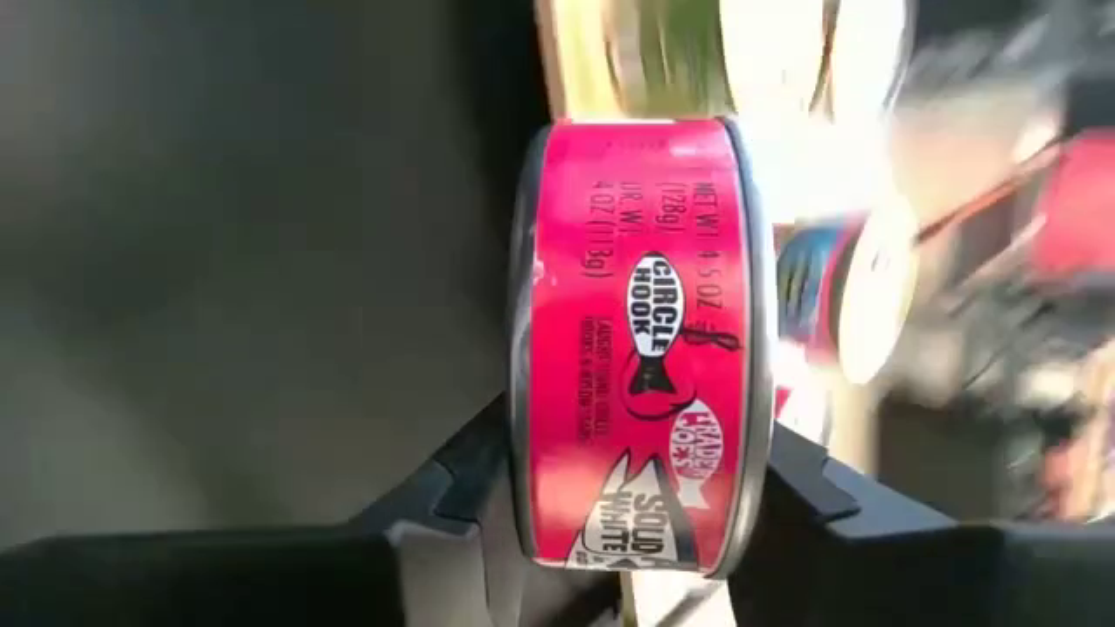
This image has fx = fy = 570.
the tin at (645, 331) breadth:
1.3in.
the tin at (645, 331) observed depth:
2.8in.
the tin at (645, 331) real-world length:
2.5in.
